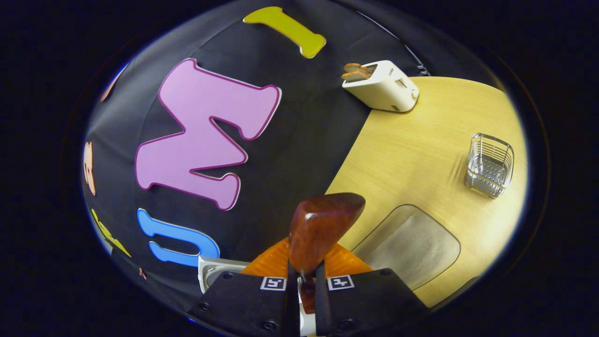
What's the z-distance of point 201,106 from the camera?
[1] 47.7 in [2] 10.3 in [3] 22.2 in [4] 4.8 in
2
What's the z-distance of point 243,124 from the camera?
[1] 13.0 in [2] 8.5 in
1
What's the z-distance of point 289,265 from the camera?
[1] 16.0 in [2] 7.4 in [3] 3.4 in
3
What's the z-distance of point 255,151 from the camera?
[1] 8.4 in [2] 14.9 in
2
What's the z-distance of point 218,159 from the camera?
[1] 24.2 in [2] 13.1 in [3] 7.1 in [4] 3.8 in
2
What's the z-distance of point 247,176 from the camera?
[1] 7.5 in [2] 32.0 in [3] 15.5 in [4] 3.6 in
3
